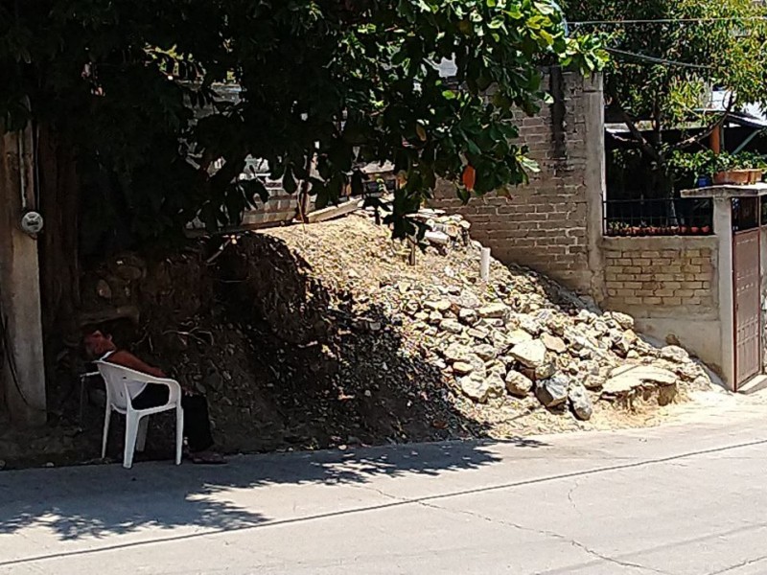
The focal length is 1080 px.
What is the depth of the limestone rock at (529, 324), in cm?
1419.5
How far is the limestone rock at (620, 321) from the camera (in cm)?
1560.2
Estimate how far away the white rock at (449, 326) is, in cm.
1339.8
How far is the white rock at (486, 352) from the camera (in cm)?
1311.7
